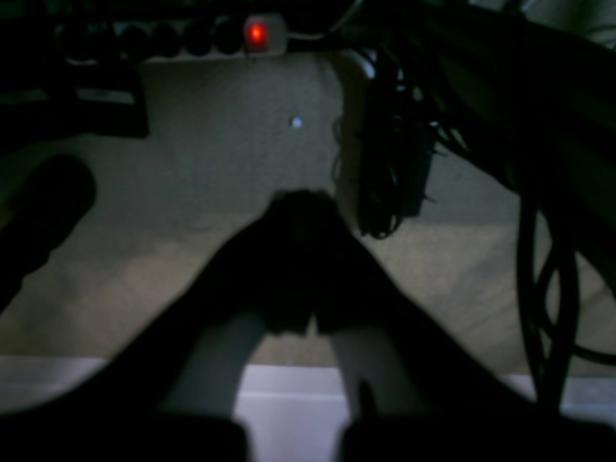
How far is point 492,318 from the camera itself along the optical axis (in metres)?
0.89

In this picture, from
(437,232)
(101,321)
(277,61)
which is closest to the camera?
(277,61)

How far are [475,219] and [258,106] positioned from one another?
48.3 cm

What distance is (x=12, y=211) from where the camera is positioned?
0.74 meters

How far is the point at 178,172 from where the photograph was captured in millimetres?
688

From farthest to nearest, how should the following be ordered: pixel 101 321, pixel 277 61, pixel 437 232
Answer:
1. pixel 101 321
2. pixel 437 232
3. pixel 277 61

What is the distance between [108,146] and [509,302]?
3.130 feet

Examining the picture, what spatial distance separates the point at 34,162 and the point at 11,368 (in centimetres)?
70.9

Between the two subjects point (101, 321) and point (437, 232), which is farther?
point (101, 321)

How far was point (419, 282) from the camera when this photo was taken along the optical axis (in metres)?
0.82

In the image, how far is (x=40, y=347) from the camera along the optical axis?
1.04 meters

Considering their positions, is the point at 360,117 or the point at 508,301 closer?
the point at 360,117

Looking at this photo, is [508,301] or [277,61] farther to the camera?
[508,301]

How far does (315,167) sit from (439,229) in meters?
0.29

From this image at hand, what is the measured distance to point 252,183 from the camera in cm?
69.9

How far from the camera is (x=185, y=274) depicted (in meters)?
0.85

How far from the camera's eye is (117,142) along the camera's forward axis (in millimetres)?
650

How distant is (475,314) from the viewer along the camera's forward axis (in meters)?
0.88

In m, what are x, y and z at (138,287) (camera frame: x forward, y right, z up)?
(0.879, -0.436, -0.145)

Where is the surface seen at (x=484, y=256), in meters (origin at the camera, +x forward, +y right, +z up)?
(0.780, 0.387, -0.056)

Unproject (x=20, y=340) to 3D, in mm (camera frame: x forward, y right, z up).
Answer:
(1025, -887, -337)

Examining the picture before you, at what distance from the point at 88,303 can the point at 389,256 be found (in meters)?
0.80

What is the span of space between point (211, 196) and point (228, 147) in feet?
0.39
